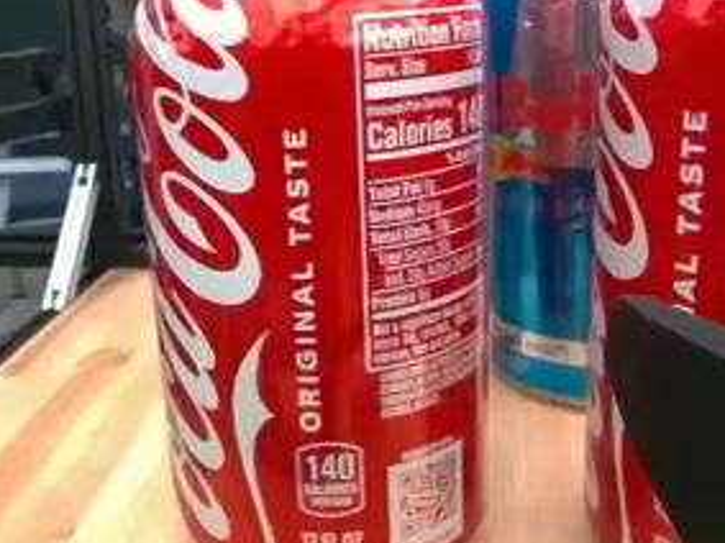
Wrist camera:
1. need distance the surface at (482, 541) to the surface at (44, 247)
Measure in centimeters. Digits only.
66.9
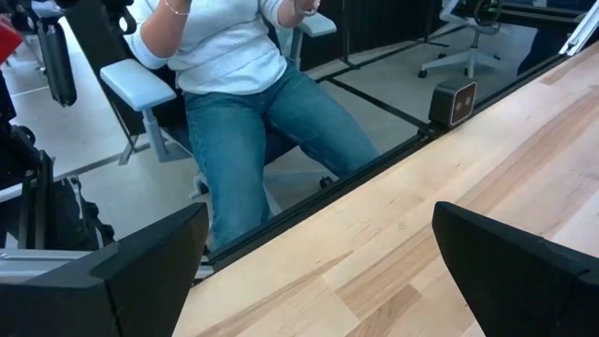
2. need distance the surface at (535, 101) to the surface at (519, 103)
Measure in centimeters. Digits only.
2.0
